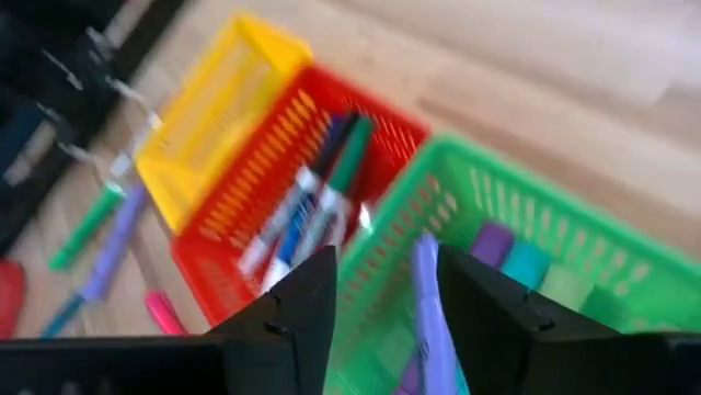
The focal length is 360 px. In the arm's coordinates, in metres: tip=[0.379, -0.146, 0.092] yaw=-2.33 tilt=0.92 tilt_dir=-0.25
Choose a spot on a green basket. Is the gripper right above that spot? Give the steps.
Green basket: pixel (458, 188)
Spot straight below the gripper: (476, 295)
Error right in the image ≈ 0.005 m (measured parallel to the ground, though from here the point appears left of the landing spot)
Error up in the image ≈ 0.050 m
Image right, in the arm's axes = (cos(yaw), sin(yaw)) = (cos(-2.33), sin(-2.33)) = (-0.688, -0.725)
Image up, in the arm's axes = (-sin(yaw), cos(yaw)) = (0.725, -0.688)
Move = error right × image right + error up × image up = 0.005 × (-0.688, -0.725) + 0.050 × (0.725, -0.688) = (0.033, -0.038) m
Target = tip + move = (0.379, -0.146) + (0.033, -0.038) = (0.412, -0.184) m
Length of the move = √(0.033² + (-0.038)²) = 0.050 m
Lined up (within 0.02 m)? 0.050 ≥ 0.02, so no
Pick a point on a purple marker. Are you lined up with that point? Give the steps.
Purple marker: pixel (434, 341)
Spot straight below the gripper: (476, 295)
Error right in the image ≈ -0.011 m
Error up in the image ≈ -0.023 m
Image right, in the arm's axes = (cos(yaw), sin(yaw)) = (cos(-2.33), sin(-2.33)) = (-0.688, -0.725)
Image up, in the arm's axes = (-sin(yaw), cos(yaw)) = (0.725, -0.688)
Move = error right × image right + error up × image up = -0.011 × (-0.688, -0.725) + (-0.023) × (0.725, -0.688) = (-0.009, 0.024) m
Target = tip + move = (0.379, -0.146) + (-0.009, 0.024) = (0.370, -0.122) m
Length of the move = √((-0.009)² + 0.024²) = 0.026 m
Lined up (within 0.02 m)? 0.026 ≥ 0.02, so no
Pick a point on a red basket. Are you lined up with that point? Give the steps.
Red basket: pixel (227, 219)
Spot straight below the gripper: (476, 295)
Error right in the image ≈ -0.151 m
Error up in the image ≈ 0.056 m
Image right, in the arm's axes = (cos(yaw), sin(yaw)) = (cos(-2.33), sin(-2.33)) = (-0.688, -0.725)
Image up, in the arm's axes = (-sin(yaw), cos(yaw)) = (0.725, -0.688)
Move = error right × image right + error up × image up = -0.151 × (-0.688, -0.725) + 0.056 × (0.725, -0.688) = (0.144, 0.071) m
Target = tip + move = (0.379, -0.146) + (0.144, 0.071) = (0.523, -0.075) m
Length of the move = √(0.144² + 0.071²) = 0.161 m
Lined up (within 0.02 m)? 0.161 ≥ 0.02, so no
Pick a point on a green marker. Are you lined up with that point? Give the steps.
Green marker: pixel (113, 195)
Spot straight below the gripper: (476, 295)
Error right in the image ≈ -0.371 m
Error up in the image ≈ 0.128 m
Image right, in the arm's axes = (cos(yaw), sin(yaw)) = (cos(-2.33), sin(-2.33)) = (-0.688, -0.725)
Image up, in the arm's axes = (-sin(yaw), cos(yaw)) = (0.725, -0.688)
Move = error right × image right + error up × image up = -0.371 × (-0.688, -0.725) + 0.128 × (0.725, -0.688) = (0.348, 0.181) m
Target = tip + move = (0.379, -0.146) + (0.348, 0.181) = (0.727, 0.035) m
Length of the move = √(0.348² + 0.181²) = 0.392 m
Lined up (within 0.02 m)? 0.392 ≥ 0.02, so no
